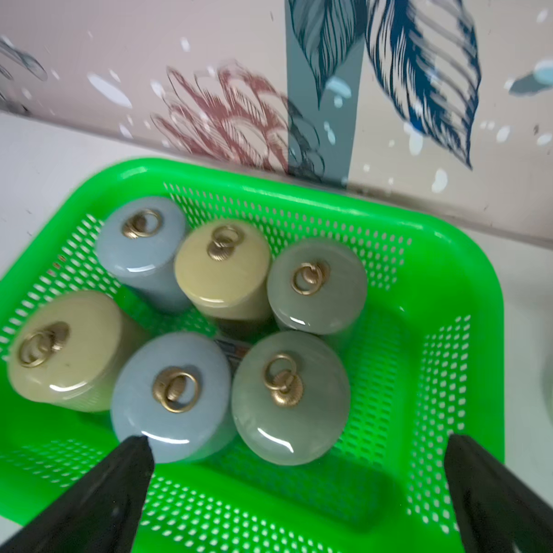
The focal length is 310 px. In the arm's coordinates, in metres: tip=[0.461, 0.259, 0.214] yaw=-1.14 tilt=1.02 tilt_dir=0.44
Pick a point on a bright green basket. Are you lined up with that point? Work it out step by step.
Bright green basket: at (6, 450)
Where the gripper would land if it went straight down: (300, 466)
Gap right in the picture ≈ -0.199 m
Gap up in the picture ≈ 0.007 m
Picture right, in the arm's axes = (cos(yaw), sin(yaw)) = (cos(-1.14), sin(-1.14)) = (0.418, -0.909)
Picture up, in the arm's axes = (-sin(yaw), cos(yaw)) = (0.909, 0.418)
Move = gap right * picture right + gap up * picture up = -0.199 * (0.418, -0.909) + 0.007 * (0.909, 0.418) = (-0.077, 0.184) m
Goal = tip + move = (0.461, 0.259) + (-0.077, 0.184) = (0.384, 0.443) m
Distance to move = sqrt((-0.077)^2 + 0.184^2) = 0.199 m
Lined up (within 0.02 m)? 0.199 >= 0.02, so no
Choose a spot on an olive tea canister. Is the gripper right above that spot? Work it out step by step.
Olive tea canister: at (74, 344)
Where the gripper would land if it went straight down: (300, 466)
Gap right in the picture ≈ -0.158 m
Gap up in the picture ≈ 0.067 m
Picture right, in the arm's axes = (cos(yaw), sin(yaw)) = (cos(-1.14), sin(-1.14)) = (0.418, -0.909)
Picture up, in the arm's axes = (-sin(yaw), cos(yaw)) = (0.909, 0.418)
Move = gap right * picture right + gap up * picture up = -0.158 * (0.418, -0.909) + 0.067 * (0.909, 0.418) = (-0.005, 0.172) m
Goal = tip + move = (0.461, 0.259) + (-0.005, 0.172) = (0.456, 0.431) m
Distance to move = sqrt((-0.005)^2 + 0.172^2) = 0.172 m
Lined up (within 0.02 m)? 0.172 >= 0.02, so no
